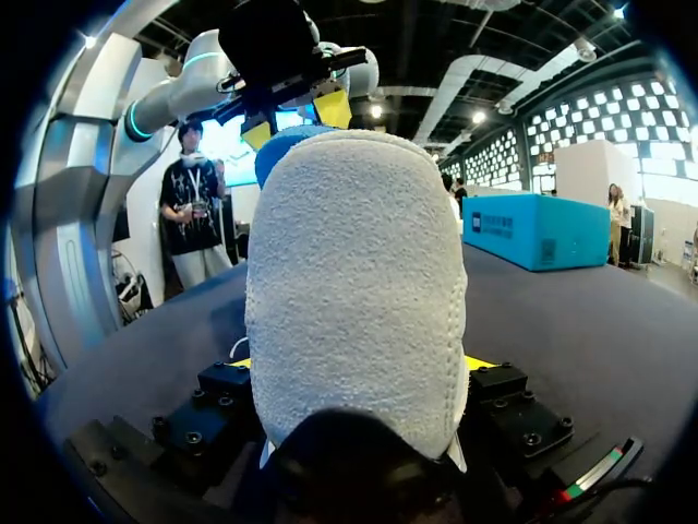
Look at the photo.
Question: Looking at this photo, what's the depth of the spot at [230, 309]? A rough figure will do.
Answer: 26 centimeters

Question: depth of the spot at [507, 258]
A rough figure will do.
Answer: 42 centimeters

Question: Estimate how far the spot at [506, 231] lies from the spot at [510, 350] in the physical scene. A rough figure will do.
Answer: 36 centimeters

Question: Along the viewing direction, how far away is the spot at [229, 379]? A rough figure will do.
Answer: 6 centimeters

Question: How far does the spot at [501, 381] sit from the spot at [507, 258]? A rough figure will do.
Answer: 45 centimeters

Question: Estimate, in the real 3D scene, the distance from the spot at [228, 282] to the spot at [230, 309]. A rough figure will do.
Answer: 15 centimeters

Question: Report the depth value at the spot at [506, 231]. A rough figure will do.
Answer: 42 centimeters

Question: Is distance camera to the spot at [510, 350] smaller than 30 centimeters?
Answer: yes

